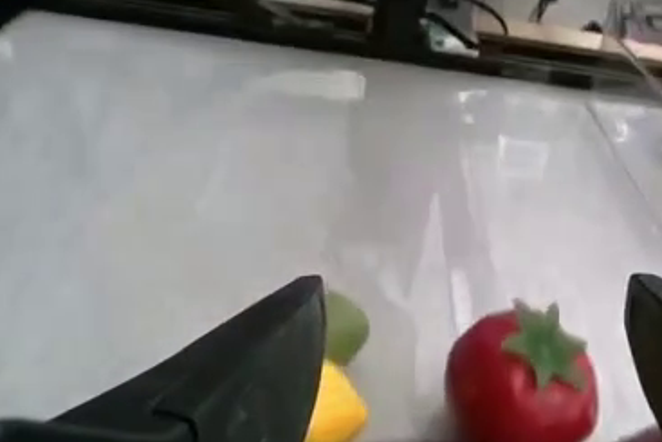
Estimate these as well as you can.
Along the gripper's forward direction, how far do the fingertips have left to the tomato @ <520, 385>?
112 mm
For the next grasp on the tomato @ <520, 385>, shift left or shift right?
right
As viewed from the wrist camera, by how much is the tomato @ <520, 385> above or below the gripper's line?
105 mm down
